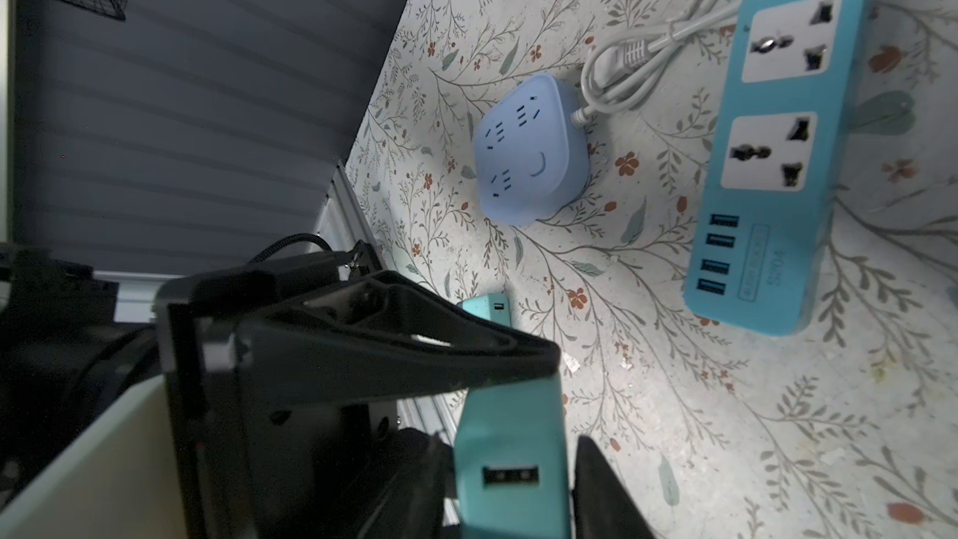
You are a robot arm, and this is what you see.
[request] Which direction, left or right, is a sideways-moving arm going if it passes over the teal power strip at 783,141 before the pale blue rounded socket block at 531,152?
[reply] left
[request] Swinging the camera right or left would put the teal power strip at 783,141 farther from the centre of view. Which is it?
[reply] left
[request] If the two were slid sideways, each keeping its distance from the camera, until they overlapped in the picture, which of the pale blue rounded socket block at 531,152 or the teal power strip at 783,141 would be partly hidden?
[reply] the pale blue rounded socket block
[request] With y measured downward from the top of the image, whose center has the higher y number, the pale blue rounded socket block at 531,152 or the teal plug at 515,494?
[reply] the teal plug
